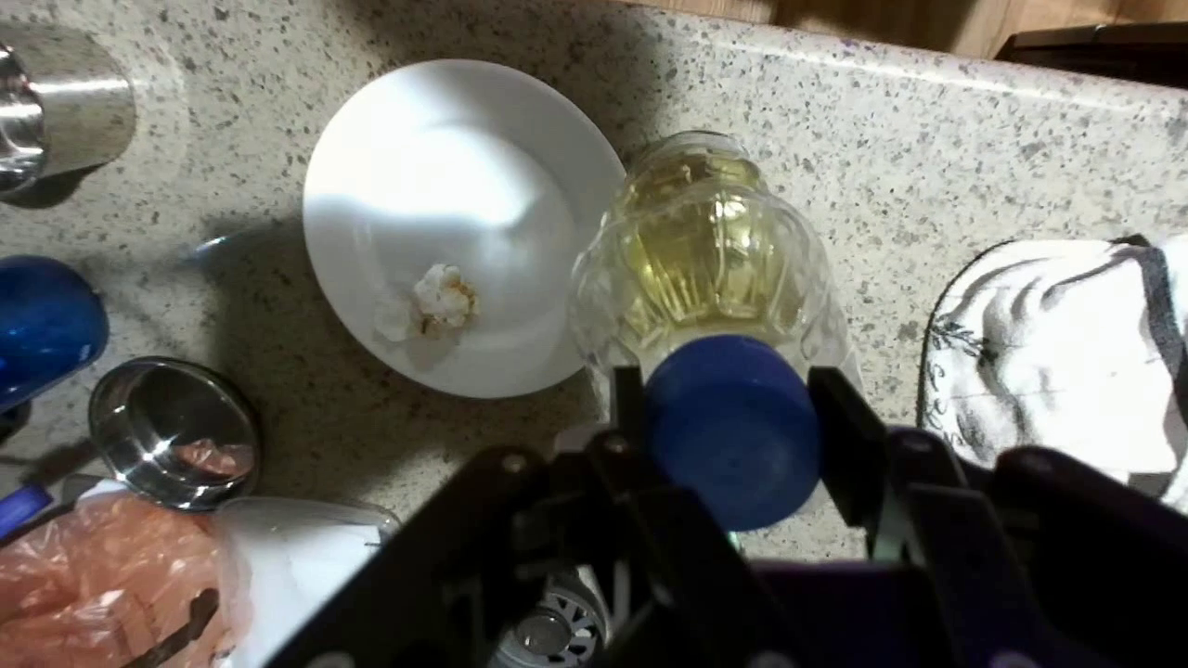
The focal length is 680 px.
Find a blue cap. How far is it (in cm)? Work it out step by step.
Location: (733, 440)
Endpoints: (667, 355), (806, 501)
Apparent size = sqrt((806 - 667)**2 + (501 - 355)**2) = 202 px
True size ~ 4.6 cm
Depth = focal length * true size / apparent size = 680 * 4.6 / 202 = 15.5 cm
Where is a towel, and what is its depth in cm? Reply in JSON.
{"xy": [1058, 362], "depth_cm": 40.0}
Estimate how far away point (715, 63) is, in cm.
40.0
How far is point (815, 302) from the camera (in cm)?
21.1
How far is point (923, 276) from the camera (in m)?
0.44
